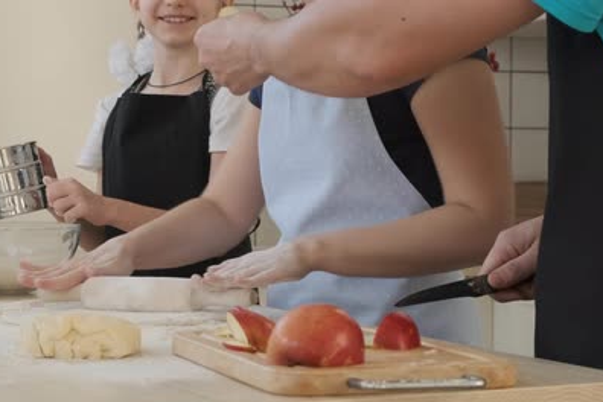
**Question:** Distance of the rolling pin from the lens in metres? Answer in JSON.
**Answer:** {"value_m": 2.55}

